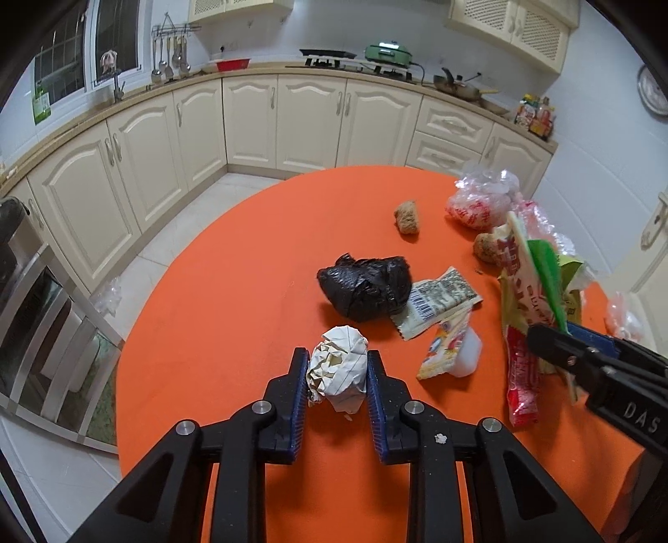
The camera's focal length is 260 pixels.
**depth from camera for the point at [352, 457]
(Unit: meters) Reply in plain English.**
The distance between the lens and the point at [352, 457] is 0.120 meters.

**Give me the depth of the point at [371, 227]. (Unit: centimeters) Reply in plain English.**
From the lens, the point at [371, 227] is about 25.1 centimeters away.

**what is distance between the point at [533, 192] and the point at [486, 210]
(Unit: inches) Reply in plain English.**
Measured point to point, the point at [533, 192] and the point at [486, 210] are 59.5 inches apart.

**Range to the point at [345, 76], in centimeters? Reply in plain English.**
Relative to the camera, the point at [345, 76] sits at a depth of 105.8 centimeters.

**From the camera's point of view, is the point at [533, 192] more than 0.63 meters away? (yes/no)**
yes

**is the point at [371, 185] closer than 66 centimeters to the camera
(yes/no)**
yes

